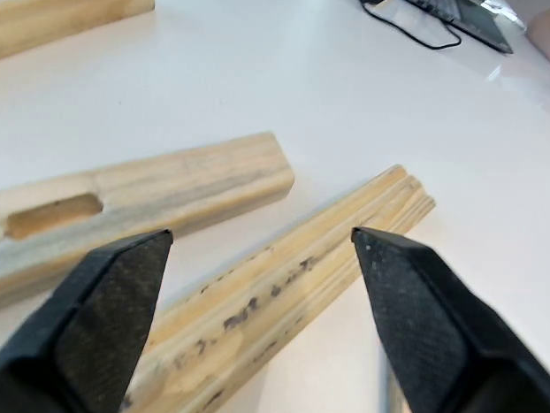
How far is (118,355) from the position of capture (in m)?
0.06

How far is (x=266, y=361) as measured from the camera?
11.5cm

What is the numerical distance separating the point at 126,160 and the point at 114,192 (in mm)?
24

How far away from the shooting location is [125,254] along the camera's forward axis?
0.07 m

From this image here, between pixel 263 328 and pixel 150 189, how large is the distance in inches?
3.45

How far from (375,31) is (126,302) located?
1.513ft

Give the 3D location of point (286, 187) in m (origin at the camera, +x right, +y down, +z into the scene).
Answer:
(0.007, -0.012, 0.172)

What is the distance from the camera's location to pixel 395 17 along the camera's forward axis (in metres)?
0.46

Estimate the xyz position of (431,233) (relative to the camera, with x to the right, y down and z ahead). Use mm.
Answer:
(106, 18, 185)

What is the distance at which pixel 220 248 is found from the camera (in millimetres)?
138

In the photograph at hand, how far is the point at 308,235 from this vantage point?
0.15 meters

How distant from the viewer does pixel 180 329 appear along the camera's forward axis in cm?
11.0

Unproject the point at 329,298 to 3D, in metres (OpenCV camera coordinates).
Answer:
(0.028, 0.048, 0.138)

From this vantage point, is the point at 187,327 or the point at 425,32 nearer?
the point at 187,327

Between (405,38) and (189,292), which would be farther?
(405,38)

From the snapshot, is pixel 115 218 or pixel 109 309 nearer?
pixel 109 309

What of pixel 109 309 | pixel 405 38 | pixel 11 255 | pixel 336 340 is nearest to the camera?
pixel 109 309

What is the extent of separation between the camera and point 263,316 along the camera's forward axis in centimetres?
12.1

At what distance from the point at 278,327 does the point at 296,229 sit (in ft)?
0.18

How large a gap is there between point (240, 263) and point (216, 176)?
0.05 metres

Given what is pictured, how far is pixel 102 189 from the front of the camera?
0.13m

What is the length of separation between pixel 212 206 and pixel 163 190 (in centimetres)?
2.6

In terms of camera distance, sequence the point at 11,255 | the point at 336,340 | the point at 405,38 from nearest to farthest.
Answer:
1. the point at 11,255
2. the point at 336,340
3. the point at 405,38
